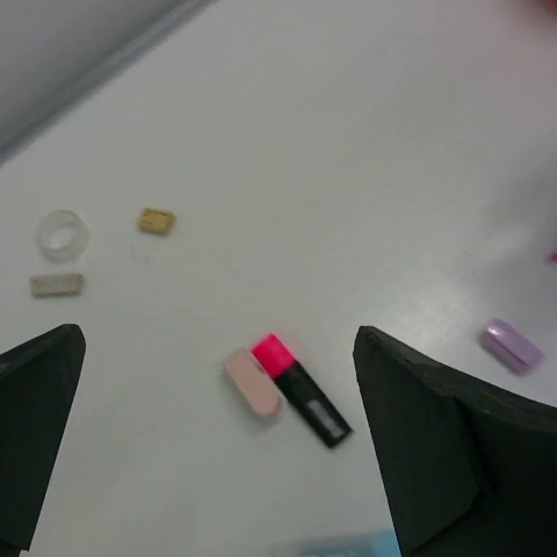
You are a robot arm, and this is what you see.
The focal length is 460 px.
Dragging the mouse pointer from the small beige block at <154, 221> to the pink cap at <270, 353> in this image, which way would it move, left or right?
right
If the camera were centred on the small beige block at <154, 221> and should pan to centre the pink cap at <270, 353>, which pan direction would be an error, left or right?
left
